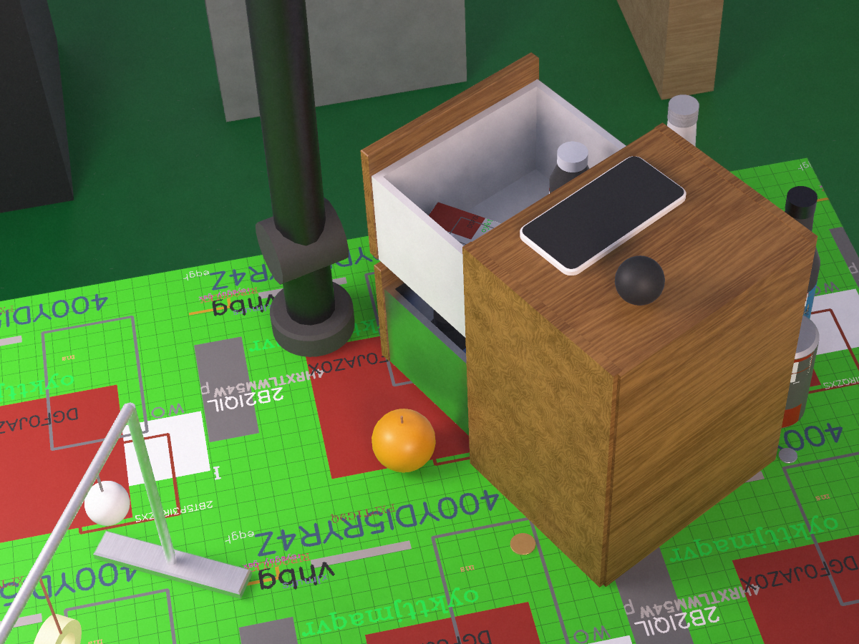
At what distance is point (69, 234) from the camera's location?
3.172m

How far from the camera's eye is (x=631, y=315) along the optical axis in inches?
59.17

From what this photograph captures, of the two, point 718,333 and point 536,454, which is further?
point 536,454

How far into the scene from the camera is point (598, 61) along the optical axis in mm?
3429

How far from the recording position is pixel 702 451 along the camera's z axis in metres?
1.665

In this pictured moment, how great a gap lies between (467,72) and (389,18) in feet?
0.806

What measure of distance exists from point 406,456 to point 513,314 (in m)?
0.278

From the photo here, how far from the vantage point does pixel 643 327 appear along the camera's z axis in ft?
4.899

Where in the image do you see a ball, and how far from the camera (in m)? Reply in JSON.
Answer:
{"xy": [107, 503], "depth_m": 1.523}

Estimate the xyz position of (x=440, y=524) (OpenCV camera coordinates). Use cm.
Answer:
(1.1, 20.6, 176.2)

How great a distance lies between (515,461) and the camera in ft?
5.623

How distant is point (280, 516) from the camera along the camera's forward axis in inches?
69.96

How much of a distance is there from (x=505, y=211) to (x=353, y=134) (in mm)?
1544

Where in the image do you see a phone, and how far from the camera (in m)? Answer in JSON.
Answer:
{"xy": [602, 215], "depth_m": 1.571}

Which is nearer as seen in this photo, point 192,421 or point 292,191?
point 292,191

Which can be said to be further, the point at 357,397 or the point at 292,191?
the point at 357,397

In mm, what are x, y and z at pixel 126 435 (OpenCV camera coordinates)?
(-324, 121, 1853)

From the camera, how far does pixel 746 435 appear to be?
1.711 metres

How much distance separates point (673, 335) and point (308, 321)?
533mm
